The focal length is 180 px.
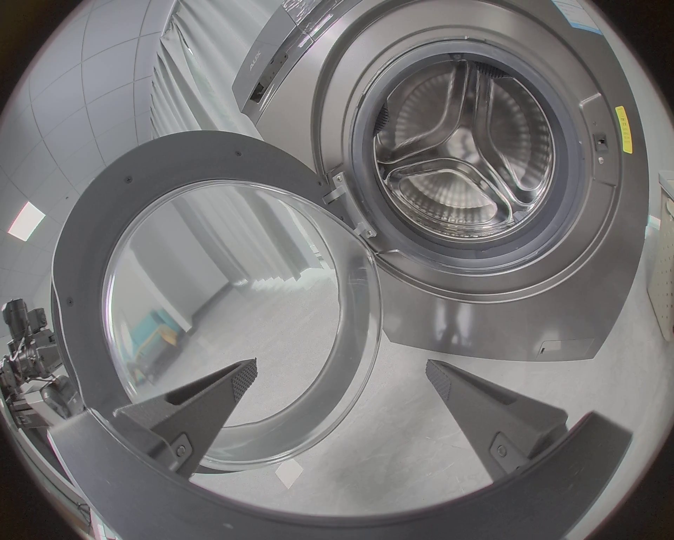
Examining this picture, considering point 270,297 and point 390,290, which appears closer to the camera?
point 390,290

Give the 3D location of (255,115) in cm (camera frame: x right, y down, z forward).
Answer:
(-16.4, -31.1, 28.0)

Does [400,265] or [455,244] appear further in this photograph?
[400,265]

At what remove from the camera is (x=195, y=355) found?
4.507 ft

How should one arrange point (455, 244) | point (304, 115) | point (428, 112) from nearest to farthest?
point (304, 115), point (455, 244), point (428, 112)

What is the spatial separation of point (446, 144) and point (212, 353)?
1840mm

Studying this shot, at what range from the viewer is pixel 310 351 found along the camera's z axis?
30.32 inches

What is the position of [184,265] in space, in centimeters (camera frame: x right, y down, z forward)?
(-245.5, -7.1, 241.4)

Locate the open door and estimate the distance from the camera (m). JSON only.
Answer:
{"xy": [210, 295], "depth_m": 2.668}

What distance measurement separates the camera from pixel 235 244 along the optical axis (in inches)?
63.77

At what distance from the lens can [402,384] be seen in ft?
1.48

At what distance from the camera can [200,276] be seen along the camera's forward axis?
2.60 m

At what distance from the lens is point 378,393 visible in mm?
463

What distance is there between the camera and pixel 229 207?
1268mm

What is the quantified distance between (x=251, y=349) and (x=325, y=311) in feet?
1.77

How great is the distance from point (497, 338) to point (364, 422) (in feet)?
1.30

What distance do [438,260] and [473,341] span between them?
0.778 ft

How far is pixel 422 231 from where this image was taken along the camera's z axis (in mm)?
330
